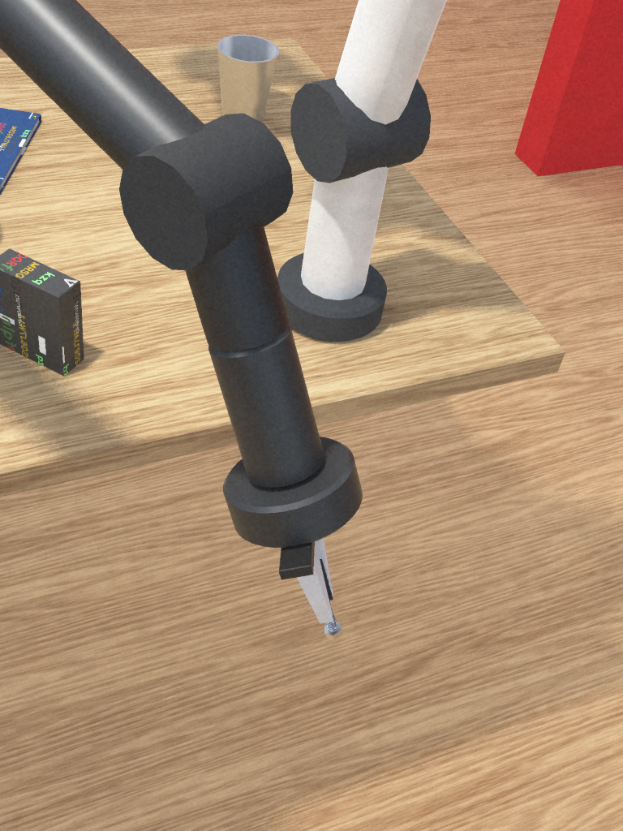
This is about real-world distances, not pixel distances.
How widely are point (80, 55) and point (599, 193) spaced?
258.9cm

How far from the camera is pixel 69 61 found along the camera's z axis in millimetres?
435

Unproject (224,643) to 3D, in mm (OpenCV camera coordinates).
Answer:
(-142, 372, 1628)

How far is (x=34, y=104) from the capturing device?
3.825 ft

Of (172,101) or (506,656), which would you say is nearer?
(172,101)

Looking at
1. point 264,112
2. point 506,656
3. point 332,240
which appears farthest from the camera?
point 506,656

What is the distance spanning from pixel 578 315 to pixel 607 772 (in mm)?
1169

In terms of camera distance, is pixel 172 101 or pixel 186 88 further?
pixel 186 88

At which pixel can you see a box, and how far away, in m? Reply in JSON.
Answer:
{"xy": [40, 312], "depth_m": 0.813}

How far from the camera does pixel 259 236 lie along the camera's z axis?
1.459 feet

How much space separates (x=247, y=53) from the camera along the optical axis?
1.182 meters

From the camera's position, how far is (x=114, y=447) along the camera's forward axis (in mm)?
801

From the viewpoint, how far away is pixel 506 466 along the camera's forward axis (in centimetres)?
199.7

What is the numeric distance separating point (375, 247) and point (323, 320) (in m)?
0.174

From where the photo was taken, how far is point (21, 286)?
80.5 centimetres

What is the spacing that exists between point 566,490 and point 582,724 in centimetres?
50.9

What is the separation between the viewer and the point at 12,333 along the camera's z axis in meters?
0.849

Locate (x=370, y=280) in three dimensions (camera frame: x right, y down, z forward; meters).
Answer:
(0.056, -0.127, 0.942)
